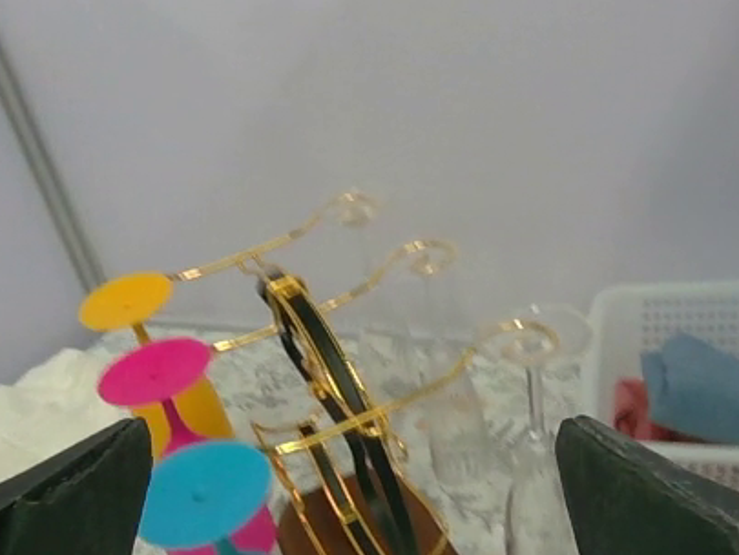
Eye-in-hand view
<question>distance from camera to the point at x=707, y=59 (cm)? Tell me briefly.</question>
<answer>Depth: 67.7 cm.</answer>
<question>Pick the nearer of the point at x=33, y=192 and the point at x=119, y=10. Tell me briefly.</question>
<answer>I'd say the point at x=119, y=10.</answer>
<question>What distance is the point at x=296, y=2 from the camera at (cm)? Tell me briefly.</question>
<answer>Depth: 80.7 cm.</answer>
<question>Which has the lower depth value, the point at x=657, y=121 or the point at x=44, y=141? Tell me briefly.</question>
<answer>Closer: the point at x=657, y=121</answer>
